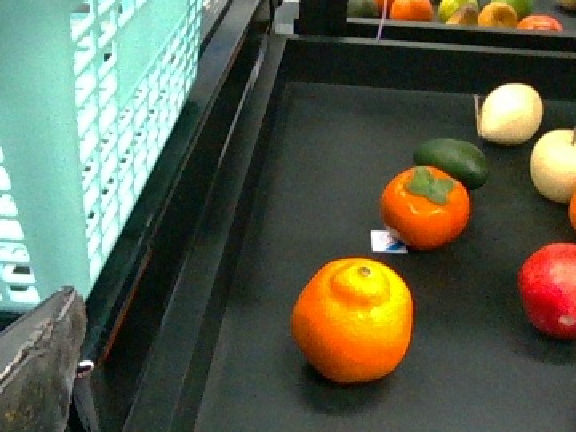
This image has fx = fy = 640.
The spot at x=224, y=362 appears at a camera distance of 515 mm.
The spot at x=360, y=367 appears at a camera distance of 483 mm.
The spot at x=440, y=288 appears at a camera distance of 614 mm.
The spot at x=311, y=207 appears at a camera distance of 722 mm.
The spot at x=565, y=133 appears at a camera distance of 755 mm.
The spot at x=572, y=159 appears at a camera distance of 712 mm.
